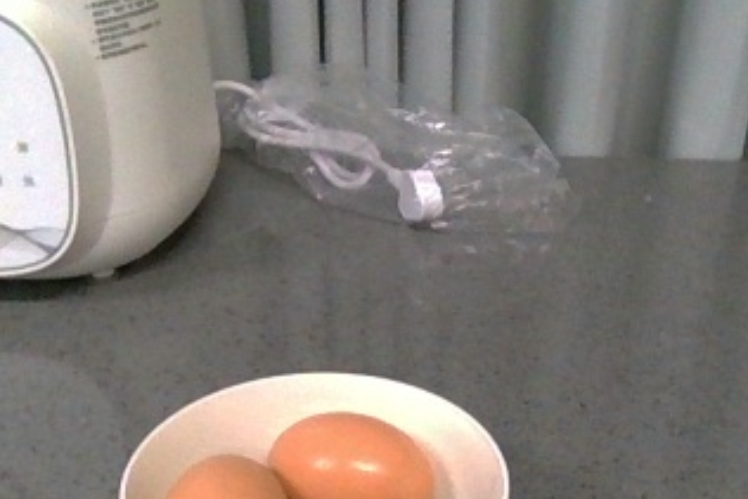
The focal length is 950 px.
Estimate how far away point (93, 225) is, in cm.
47.0
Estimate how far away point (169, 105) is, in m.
0.49
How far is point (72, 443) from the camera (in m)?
0.39
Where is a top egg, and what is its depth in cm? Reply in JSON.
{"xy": [342, 462], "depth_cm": 31.3}
